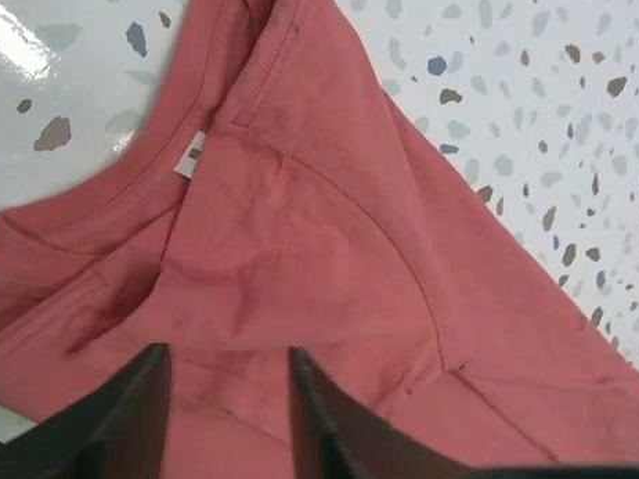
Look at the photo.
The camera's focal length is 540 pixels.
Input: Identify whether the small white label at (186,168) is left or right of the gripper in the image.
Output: left
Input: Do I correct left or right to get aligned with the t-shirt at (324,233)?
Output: right
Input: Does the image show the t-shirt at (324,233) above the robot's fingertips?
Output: yes
